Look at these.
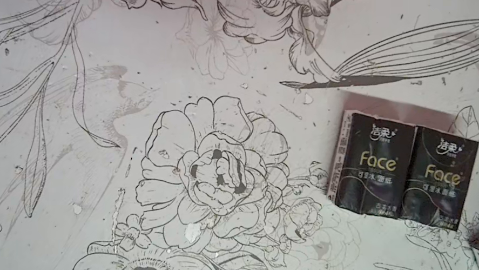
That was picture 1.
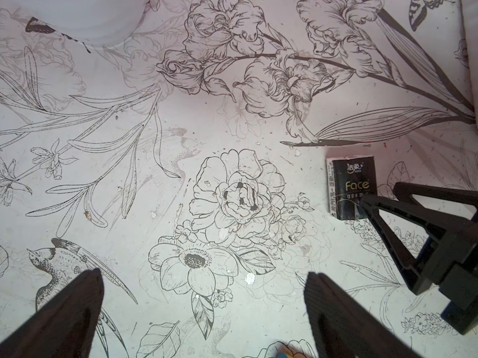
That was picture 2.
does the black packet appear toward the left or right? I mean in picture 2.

Right.

